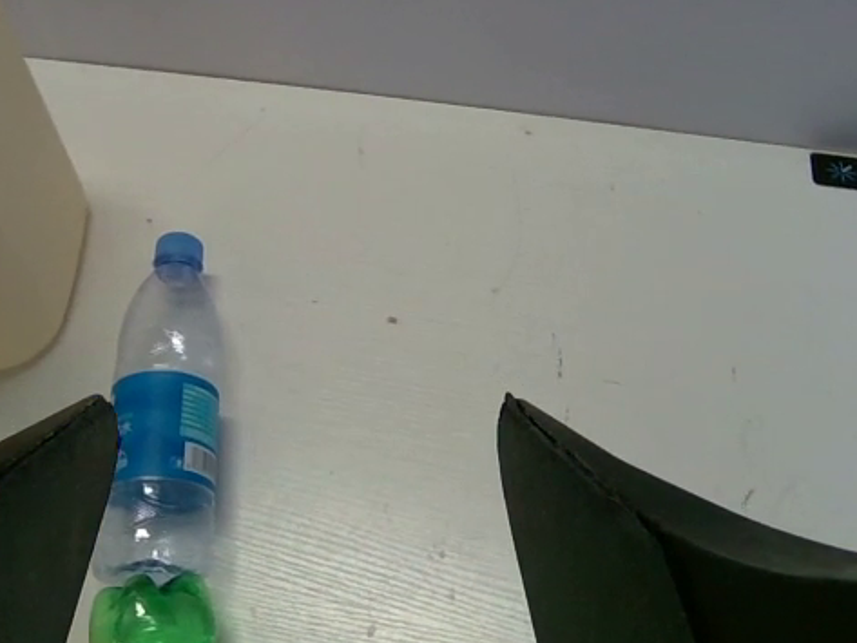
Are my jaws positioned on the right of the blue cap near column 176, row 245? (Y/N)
Y.
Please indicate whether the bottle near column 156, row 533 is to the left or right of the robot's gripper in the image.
left
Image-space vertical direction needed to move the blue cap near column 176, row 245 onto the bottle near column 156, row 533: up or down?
down
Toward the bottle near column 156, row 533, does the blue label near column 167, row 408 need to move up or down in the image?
down
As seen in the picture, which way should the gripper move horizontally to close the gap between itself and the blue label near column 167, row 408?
left
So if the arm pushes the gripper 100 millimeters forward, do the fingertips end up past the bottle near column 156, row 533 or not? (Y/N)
Y.
